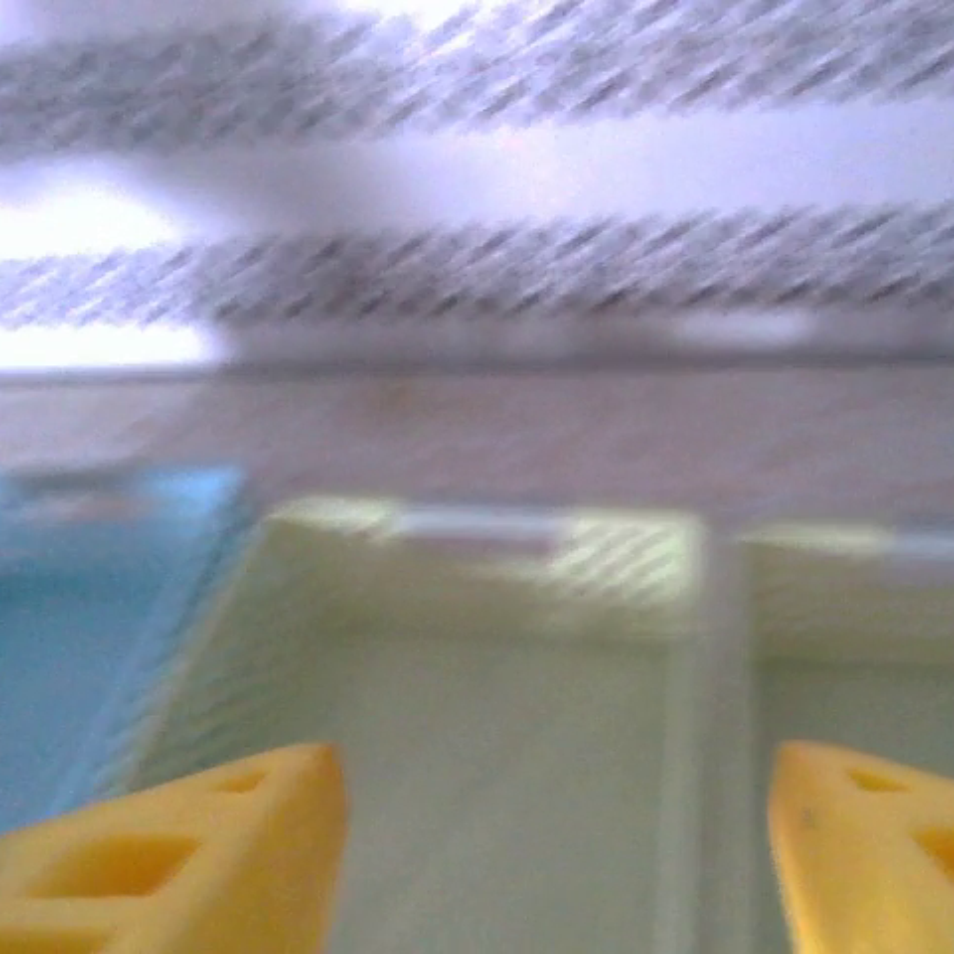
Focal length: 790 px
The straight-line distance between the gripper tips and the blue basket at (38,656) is 18 in.
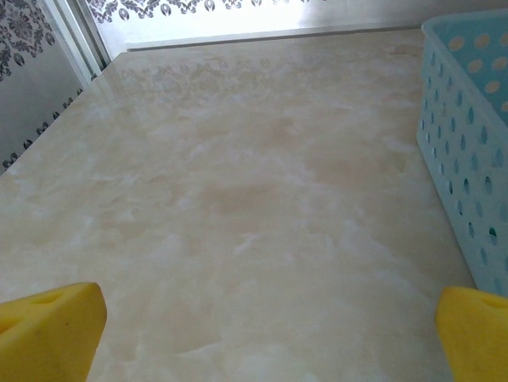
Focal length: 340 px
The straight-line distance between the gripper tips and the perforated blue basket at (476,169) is 4 in.
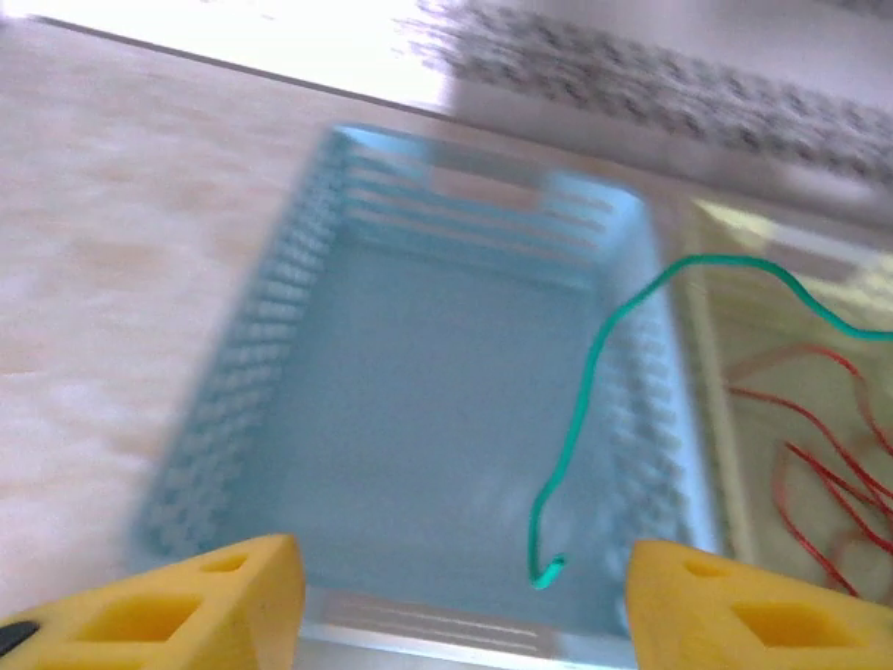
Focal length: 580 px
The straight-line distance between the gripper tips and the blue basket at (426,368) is 10 in.
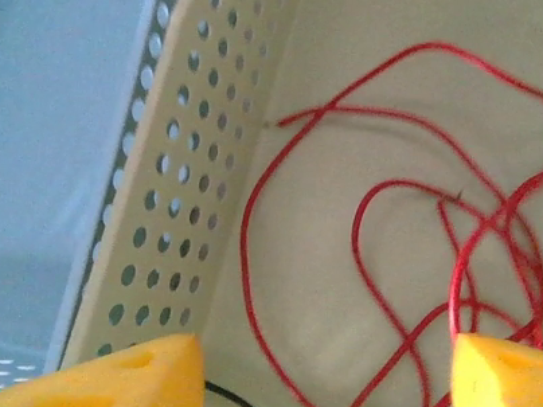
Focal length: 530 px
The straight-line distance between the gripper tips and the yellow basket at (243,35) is 7 in.
